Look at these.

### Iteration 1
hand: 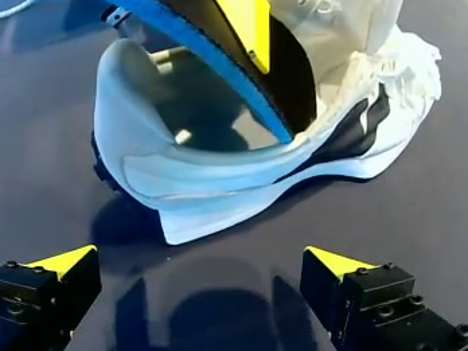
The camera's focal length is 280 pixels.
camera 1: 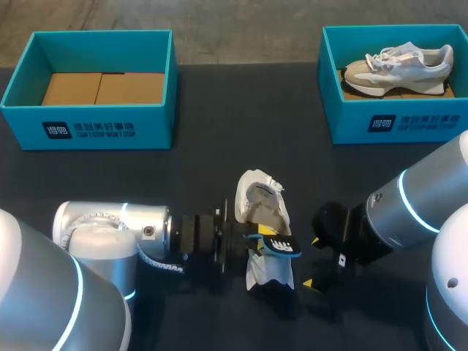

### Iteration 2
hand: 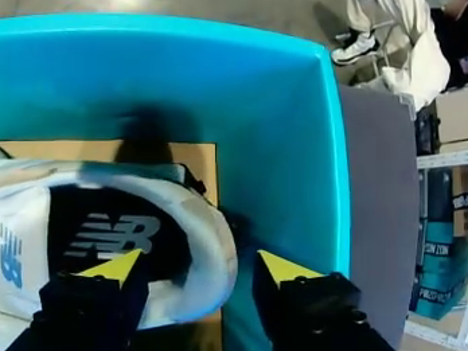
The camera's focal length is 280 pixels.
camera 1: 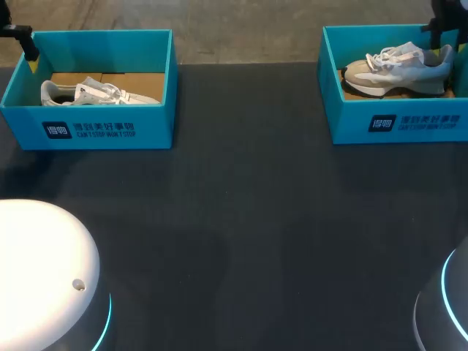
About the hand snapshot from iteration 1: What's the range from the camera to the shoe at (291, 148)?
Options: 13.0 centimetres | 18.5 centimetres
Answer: 13.0 centimetres
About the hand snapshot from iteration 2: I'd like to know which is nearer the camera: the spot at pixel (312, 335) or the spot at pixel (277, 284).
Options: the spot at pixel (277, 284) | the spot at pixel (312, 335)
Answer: the spot at pixel (312, 335)
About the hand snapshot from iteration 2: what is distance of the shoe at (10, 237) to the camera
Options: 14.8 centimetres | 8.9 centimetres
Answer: 8.9 centimetres
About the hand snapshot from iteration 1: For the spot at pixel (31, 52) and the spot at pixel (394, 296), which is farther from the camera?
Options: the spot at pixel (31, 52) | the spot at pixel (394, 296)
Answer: the spot at pixel (31, 52)
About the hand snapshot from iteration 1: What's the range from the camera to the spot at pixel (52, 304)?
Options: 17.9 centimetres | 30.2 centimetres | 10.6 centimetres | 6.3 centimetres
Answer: 6.3 centimetres
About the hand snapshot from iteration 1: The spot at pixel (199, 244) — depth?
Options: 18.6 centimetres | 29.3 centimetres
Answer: 18.6 centimetres
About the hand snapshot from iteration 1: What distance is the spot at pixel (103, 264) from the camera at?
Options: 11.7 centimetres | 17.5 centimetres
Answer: 17.5 centimetres
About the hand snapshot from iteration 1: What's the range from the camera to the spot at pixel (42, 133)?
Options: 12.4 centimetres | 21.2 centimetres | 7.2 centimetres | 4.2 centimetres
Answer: 21.2 centimetres
